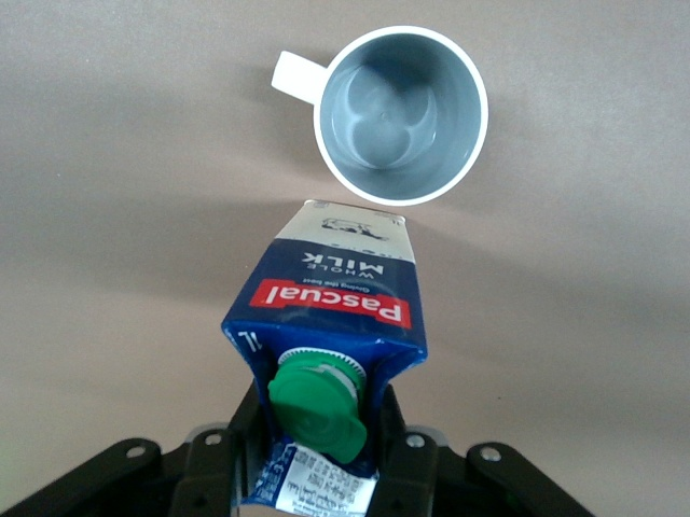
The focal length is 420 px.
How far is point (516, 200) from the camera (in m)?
0.308
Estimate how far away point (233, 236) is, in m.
0.317
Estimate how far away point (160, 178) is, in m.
0.301
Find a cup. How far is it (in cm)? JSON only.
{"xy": [401, 107], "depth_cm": 28.5}
